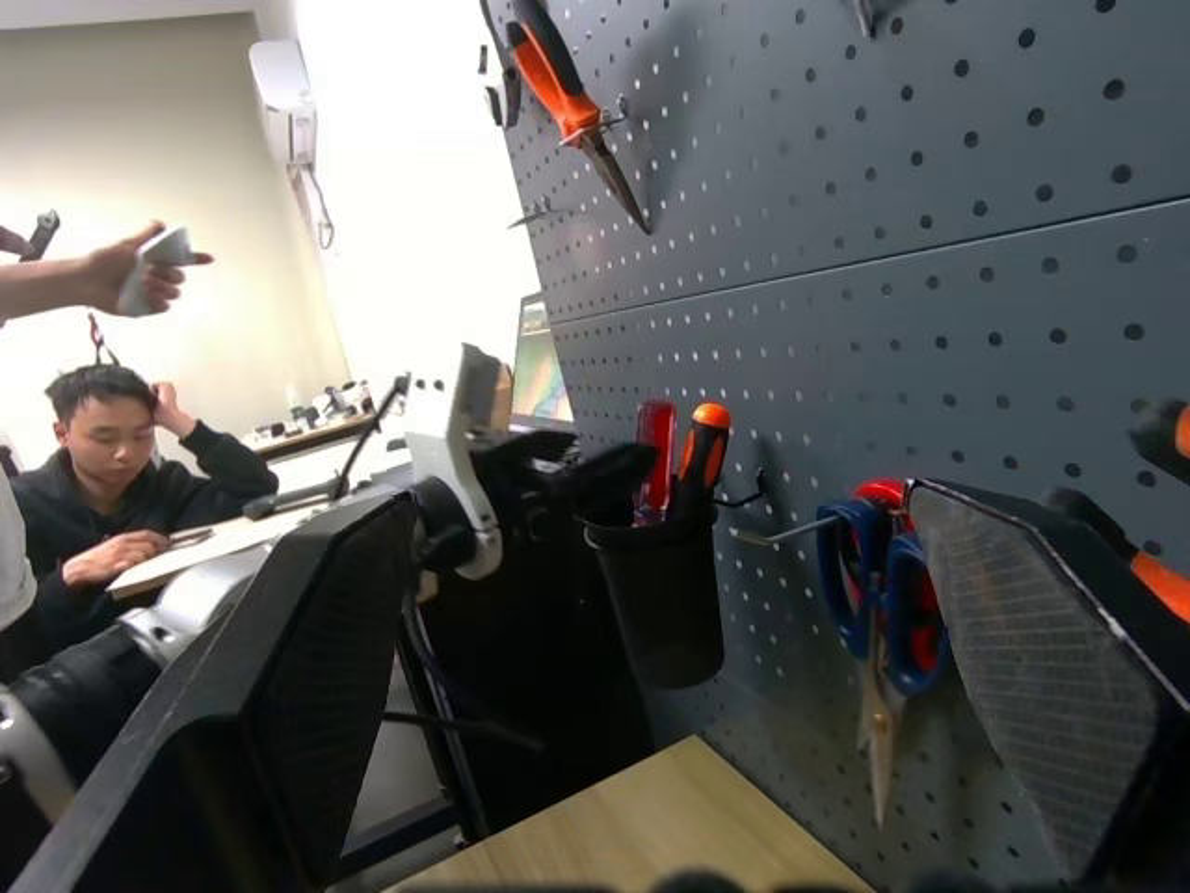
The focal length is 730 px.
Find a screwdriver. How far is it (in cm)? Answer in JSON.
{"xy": [703, 451], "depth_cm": 42.8}
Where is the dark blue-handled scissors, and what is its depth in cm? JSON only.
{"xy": [882, 603], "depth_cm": 33.4}
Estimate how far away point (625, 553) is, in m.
0.427
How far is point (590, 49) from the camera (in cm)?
47.4
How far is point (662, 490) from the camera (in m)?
0.452
